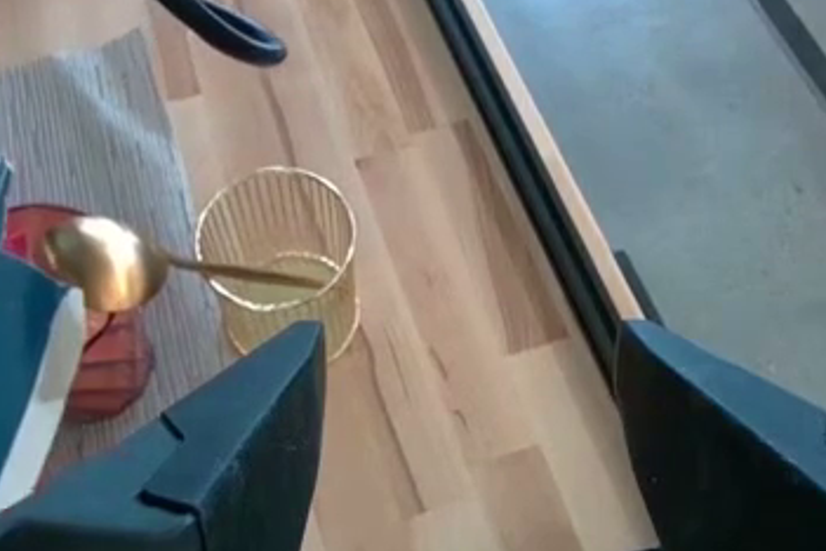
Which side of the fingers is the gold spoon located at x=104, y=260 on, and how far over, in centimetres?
13.9 left
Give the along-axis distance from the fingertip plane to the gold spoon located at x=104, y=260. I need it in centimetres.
19.3
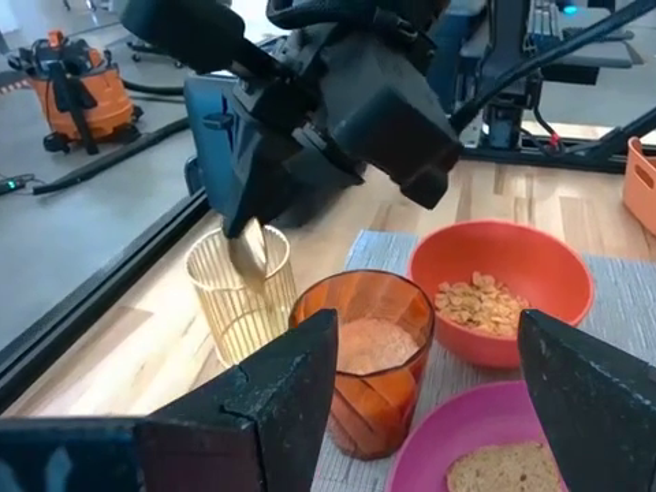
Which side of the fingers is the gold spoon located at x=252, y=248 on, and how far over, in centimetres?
9.2 left
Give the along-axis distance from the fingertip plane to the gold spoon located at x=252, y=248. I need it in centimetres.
15.0
